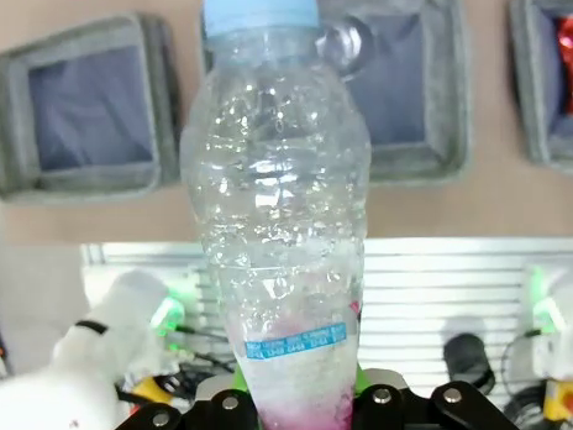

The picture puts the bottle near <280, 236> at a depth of 97 mm.
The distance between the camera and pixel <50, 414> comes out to 472 mm.
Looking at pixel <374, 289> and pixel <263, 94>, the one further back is pixel <374, 289>.
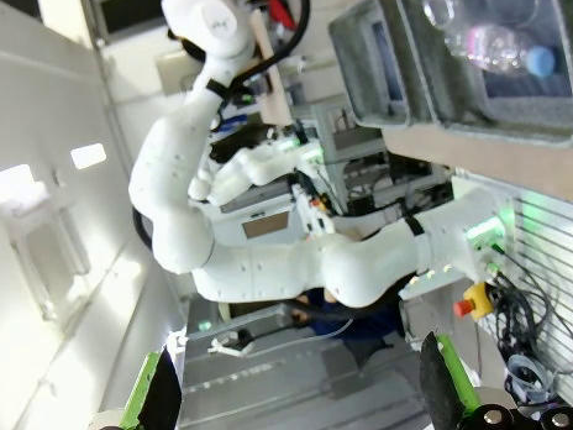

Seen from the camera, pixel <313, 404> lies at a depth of 3943 mm.
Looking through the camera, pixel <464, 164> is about 697 mm away.
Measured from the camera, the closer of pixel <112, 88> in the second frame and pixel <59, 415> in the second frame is pixel <59, 415> in the second frame.
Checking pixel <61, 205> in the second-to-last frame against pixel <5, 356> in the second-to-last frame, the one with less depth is pixel <61, 205> in the second-to-last frame.
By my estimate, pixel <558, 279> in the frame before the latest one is 681 mm from the camera.
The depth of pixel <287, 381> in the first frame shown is 103 mm.
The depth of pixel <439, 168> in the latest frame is 2503 mm.
